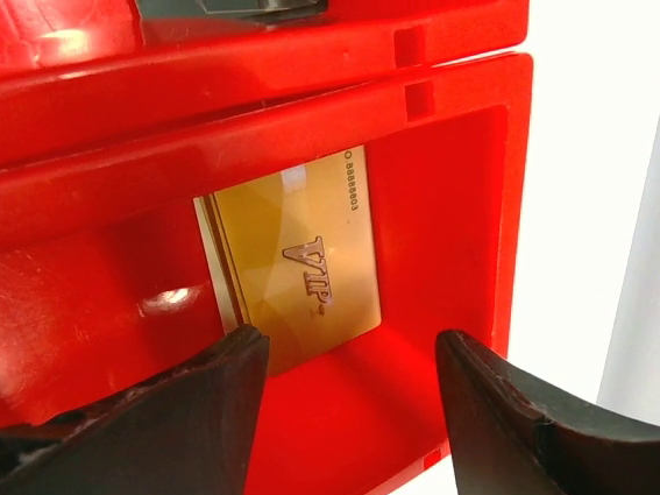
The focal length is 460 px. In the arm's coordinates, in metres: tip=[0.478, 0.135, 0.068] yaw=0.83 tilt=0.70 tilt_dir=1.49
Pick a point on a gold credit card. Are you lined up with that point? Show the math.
Gold credit card: pixel (288, 233)
Going straight down, the gripper lands at: (306, 294)
Error right in the picture ≈ -0.006 m
Error up in the picture ≈ 0.026 m
Picture right, in the arm's axes = (cos(yaw), sin(yaw)) = (cos(0.83), sin(0.83)) = (0.675, 0.738)
Picture up, in the arm's axes = (-sin(yaw), cos(yaw)) = (-0.738, 0.675)
Move = error right · picture right + error up · picture up = -0.006 · (0.675, 0.738) + 0.026 · (-0.738, 0.675) = (-0.023, 0.013) m
Goal = tip + move = (0.478, 0.135) + (-0.023, 0.013) = (0.455, 0.148) m
Length of the move = √((-0.023)² + 0.013²) = 0.026 m
Lined up (within 0.02 m)? 0.026 ≥ 0.02, so no
